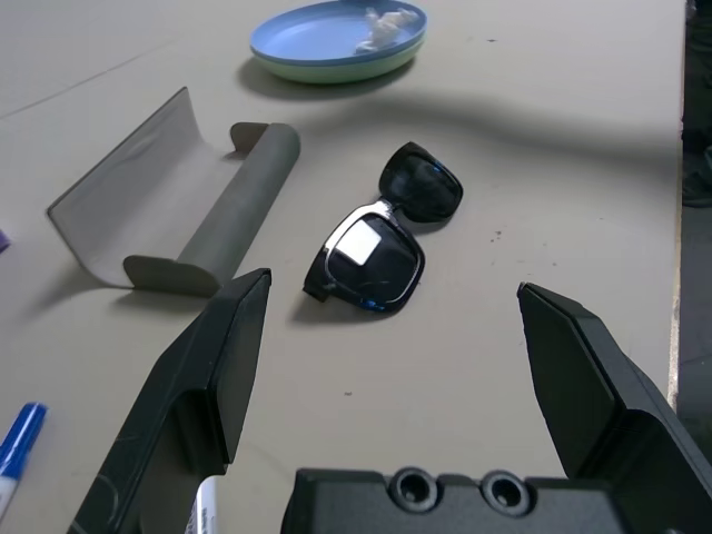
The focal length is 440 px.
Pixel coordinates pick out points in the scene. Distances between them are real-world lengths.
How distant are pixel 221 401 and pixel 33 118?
0.487m

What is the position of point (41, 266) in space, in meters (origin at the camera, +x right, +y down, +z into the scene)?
(-0.200, -0.003, 0.277)

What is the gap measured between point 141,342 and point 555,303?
20.7 cm

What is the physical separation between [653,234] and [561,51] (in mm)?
297

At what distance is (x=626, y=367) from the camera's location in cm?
8.3

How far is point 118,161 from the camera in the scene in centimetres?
27.0

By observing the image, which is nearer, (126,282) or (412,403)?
(412,403)

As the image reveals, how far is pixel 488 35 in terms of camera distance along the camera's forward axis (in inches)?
20.52

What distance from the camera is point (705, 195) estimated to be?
134.9 centimetres

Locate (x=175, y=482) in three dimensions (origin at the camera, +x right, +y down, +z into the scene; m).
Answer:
(-0.032, 0.037, 0.077)

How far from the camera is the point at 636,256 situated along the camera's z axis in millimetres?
249

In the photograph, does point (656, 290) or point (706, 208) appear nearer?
point (656, 290)

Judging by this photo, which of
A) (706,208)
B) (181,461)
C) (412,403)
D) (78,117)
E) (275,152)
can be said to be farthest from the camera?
(706,208)

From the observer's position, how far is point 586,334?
9.1 centimetres

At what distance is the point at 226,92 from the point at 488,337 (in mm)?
375

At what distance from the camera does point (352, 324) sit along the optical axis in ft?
0.766

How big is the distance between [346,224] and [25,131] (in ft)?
1.196

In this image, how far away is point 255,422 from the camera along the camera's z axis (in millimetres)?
197

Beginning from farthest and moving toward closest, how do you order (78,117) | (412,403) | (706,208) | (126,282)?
(706,208) > (78,117) > (126,282) > (412,403)

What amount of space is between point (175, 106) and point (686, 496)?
34.7 cm

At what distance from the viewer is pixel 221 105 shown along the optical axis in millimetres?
431

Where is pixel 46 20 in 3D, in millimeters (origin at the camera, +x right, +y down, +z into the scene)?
(-473, -384, 664)

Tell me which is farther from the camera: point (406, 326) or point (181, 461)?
point (406, 326)
